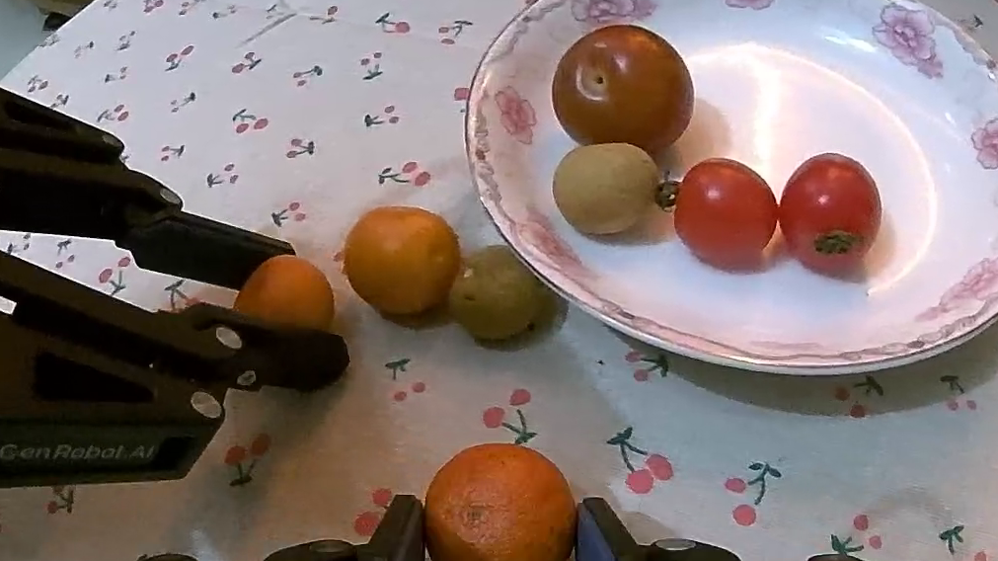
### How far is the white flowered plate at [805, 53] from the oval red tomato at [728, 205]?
10.4 cm

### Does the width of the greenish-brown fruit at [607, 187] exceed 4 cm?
nope

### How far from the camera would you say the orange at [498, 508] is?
13.6 cm

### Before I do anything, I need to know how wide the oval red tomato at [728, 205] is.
2.9 cm

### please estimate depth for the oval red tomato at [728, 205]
19.0 cm

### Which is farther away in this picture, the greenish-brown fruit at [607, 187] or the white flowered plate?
the white flowered plate

